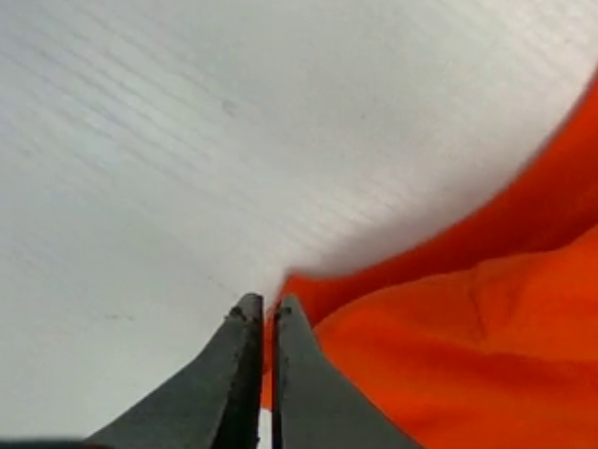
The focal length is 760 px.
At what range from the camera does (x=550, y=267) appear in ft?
0.648

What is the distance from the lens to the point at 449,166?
0.686 feet

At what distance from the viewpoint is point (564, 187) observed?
0.681 ft

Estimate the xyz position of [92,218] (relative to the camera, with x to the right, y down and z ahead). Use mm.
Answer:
(-59, -2, 217)

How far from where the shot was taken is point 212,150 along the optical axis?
8.25 inches

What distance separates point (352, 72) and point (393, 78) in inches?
0.43

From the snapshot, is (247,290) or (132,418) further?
(247,290)

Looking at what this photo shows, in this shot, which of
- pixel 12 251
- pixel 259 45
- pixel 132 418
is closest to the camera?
pixel 132 418

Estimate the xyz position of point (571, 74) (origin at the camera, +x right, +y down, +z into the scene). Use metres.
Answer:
(0.073, -0.040, 0.201)

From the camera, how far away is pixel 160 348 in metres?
0.230

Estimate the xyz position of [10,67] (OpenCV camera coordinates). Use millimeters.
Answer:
(-78, -42, 204)

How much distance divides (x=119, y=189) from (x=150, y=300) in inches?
1.36

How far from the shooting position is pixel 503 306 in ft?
0.662

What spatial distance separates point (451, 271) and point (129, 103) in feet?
0.333

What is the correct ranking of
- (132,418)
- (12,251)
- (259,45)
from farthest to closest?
(12,251) > (259,45) > (132,418)

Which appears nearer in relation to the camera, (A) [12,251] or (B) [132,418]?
(B) [132,418]

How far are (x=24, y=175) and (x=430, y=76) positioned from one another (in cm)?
11.6

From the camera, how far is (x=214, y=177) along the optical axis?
0.696 ft

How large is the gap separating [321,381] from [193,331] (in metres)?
0.128

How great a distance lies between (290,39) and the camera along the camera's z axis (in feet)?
0.654

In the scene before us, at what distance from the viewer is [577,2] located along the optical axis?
19.5 cm

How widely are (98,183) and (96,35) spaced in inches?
1.60

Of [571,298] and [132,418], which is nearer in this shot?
[132,418]
